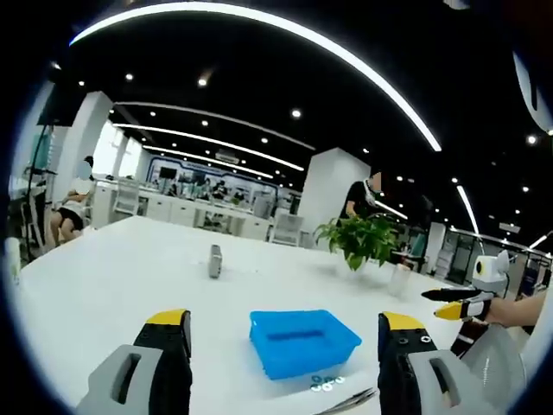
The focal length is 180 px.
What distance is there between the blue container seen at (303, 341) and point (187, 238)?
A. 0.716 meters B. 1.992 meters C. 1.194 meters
A.
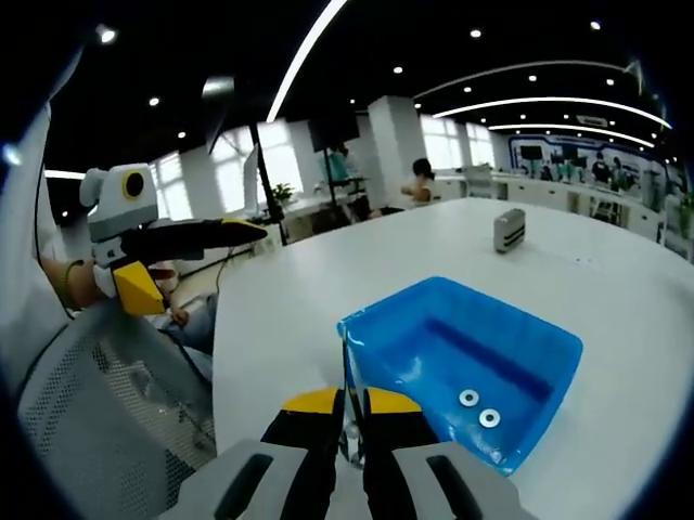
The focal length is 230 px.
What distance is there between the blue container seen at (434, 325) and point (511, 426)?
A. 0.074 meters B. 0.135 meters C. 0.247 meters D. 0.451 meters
B.
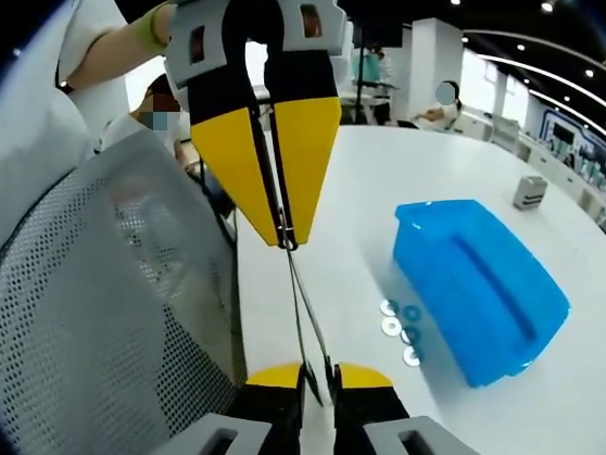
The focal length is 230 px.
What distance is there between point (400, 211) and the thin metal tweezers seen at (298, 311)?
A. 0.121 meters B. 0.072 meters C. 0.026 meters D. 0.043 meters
A.
